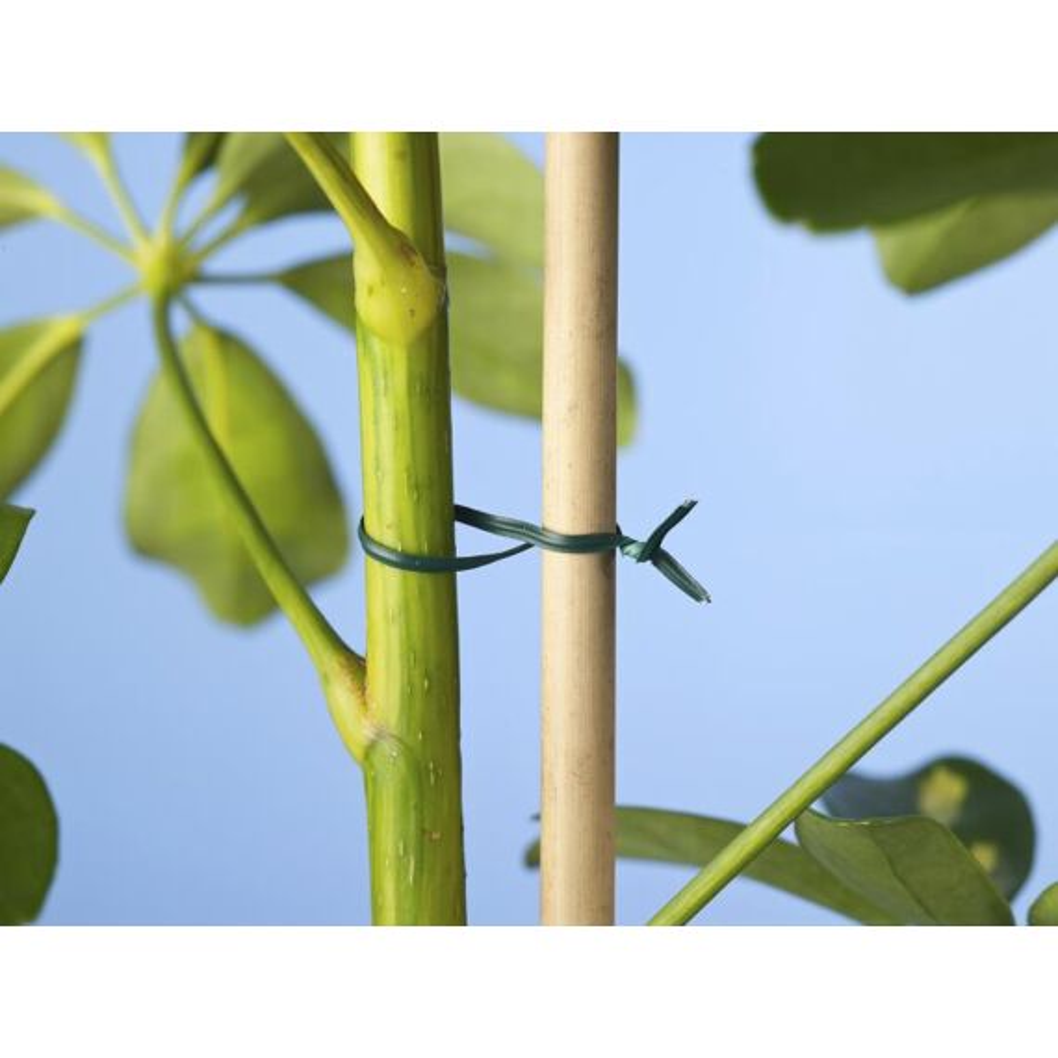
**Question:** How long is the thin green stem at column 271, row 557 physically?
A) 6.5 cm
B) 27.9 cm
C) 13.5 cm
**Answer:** A) 6.5 cm

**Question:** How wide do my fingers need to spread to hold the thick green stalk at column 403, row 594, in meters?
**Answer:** 0.011 m

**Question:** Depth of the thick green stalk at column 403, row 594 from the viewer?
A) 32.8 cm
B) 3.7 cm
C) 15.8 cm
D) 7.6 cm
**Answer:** A) 32.8 cm

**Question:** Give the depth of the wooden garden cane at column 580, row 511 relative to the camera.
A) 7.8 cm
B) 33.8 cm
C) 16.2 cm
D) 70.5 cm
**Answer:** B) 33.8 cm

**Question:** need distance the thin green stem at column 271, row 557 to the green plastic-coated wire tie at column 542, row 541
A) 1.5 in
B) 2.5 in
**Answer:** A) 1.5 in

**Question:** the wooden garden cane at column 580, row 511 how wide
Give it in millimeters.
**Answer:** 9 mm

